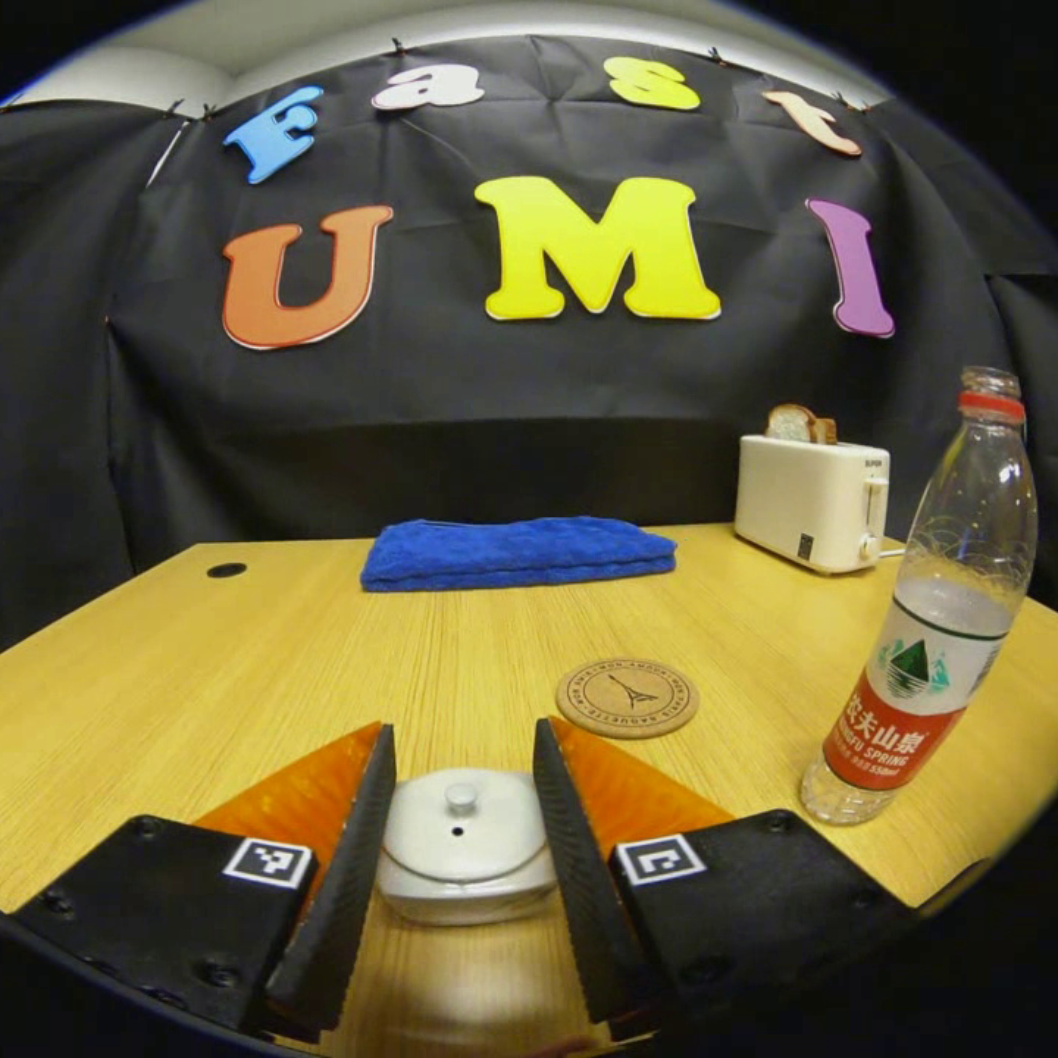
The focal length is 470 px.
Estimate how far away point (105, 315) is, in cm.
58.8
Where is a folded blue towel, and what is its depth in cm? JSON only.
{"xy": [516, 551], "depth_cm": 47.0}
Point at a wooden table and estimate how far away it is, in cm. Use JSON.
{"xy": [181, 676], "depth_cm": 28.9}
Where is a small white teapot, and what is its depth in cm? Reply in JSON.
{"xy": [468, 850], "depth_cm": 7.9}
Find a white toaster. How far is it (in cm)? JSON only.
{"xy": [811, 500], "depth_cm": 39.0}
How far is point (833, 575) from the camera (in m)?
0.40
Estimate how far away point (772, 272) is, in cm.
48.2
